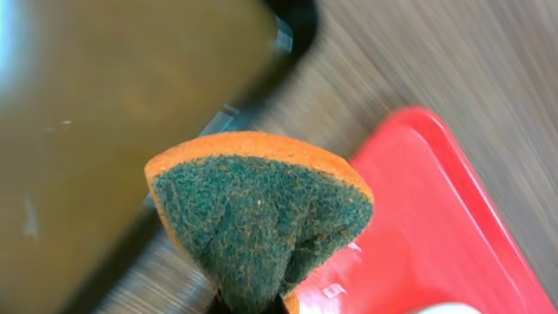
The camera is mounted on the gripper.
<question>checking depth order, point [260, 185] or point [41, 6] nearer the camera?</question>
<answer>Point [260, 185]</answer>
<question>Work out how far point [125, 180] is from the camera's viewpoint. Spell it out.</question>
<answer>Nine inches</answer>
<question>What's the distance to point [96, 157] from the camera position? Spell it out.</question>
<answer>Eight inches</answer>
